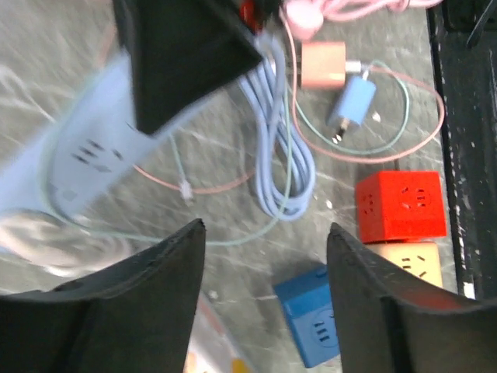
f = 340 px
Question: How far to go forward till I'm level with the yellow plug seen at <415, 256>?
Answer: 5.8 cm

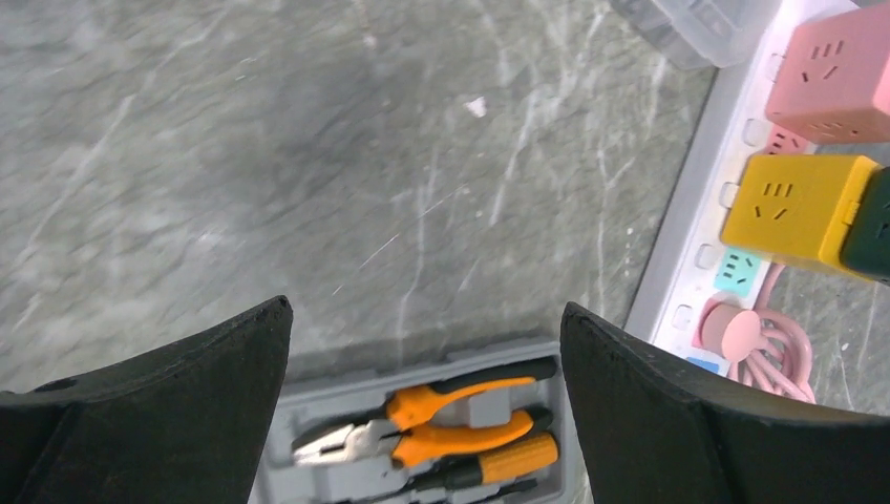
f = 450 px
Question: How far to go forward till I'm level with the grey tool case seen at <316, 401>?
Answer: 1.3 cm

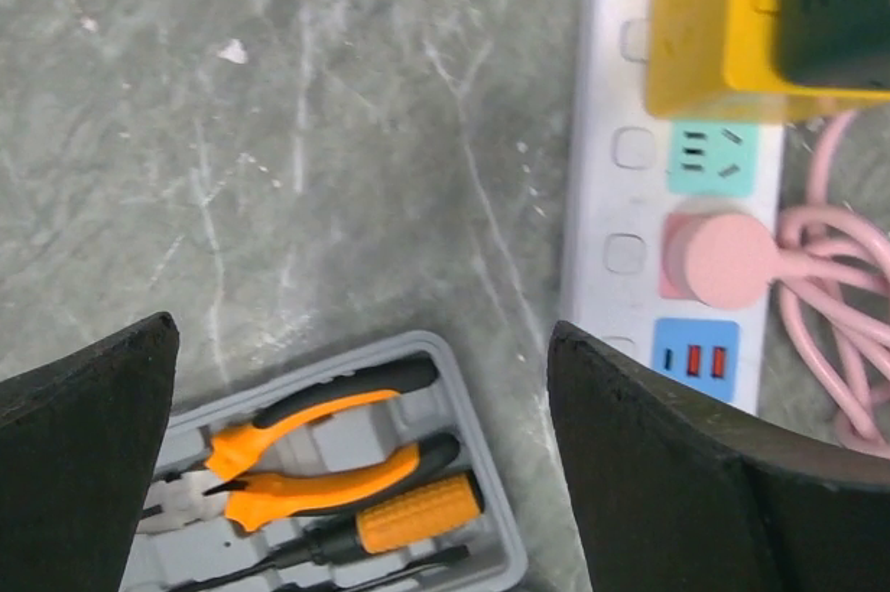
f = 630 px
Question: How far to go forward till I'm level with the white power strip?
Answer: 10.2 cm

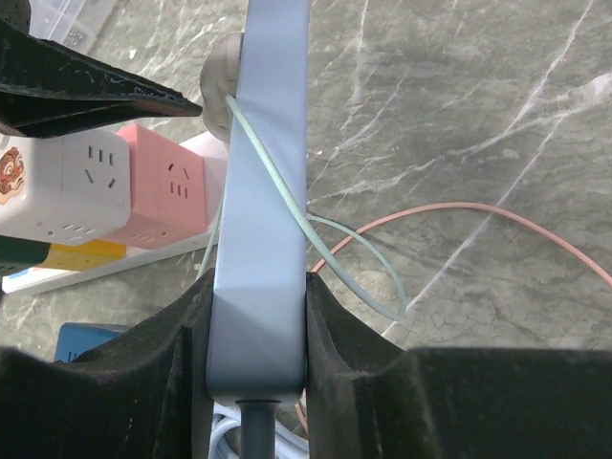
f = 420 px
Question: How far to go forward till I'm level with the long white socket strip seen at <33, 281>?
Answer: 12.9 cm

